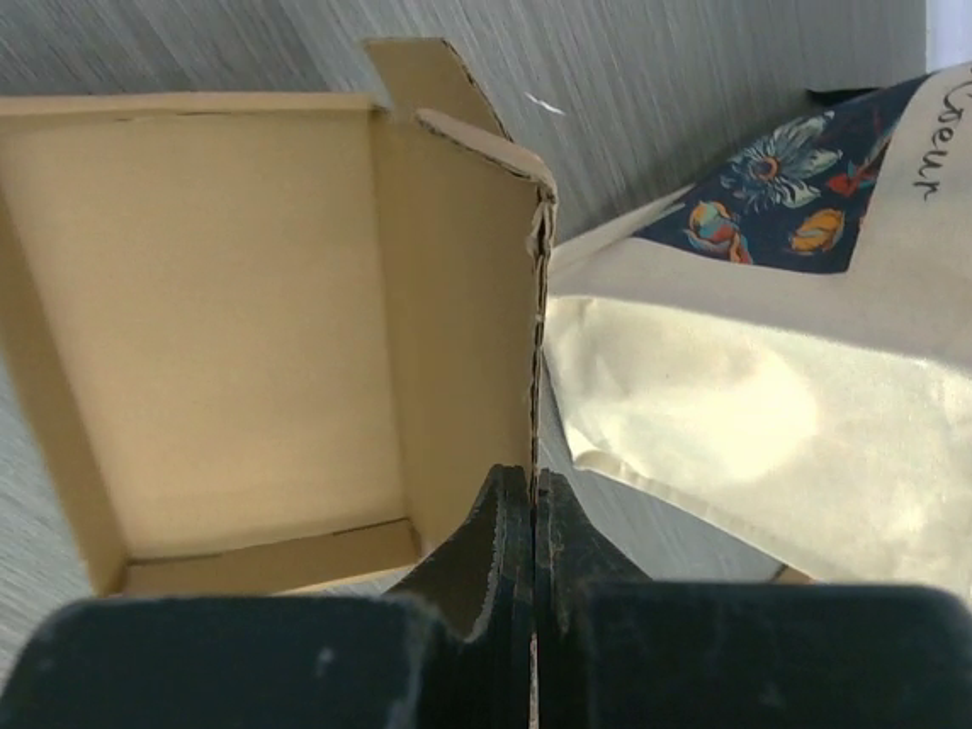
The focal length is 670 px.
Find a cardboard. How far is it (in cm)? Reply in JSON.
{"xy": [274, 296], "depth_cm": 27.2}
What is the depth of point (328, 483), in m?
0.315
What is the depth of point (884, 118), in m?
0.294
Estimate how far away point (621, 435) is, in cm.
38.9
